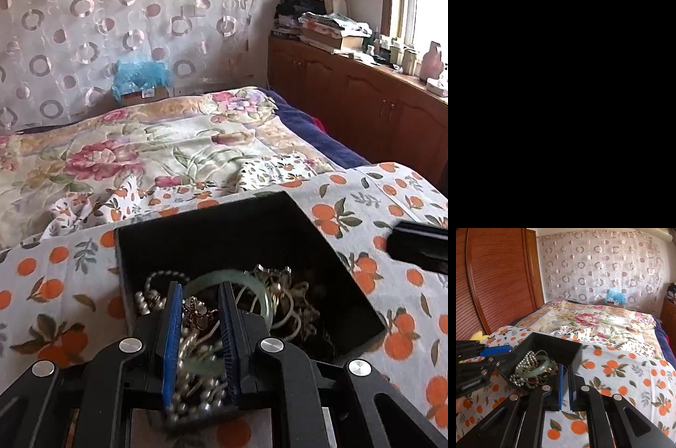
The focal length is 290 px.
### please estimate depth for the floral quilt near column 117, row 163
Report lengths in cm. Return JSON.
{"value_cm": 87}

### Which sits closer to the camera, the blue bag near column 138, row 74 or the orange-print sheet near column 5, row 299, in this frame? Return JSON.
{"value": "orange-print sheet"}

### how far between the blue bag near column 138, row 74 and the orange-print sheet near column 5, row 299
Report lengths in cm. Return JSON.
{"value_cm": 180}

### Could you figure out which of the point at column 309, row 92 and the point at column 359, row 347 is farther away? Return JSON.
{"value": "point at column 309, row 92"}

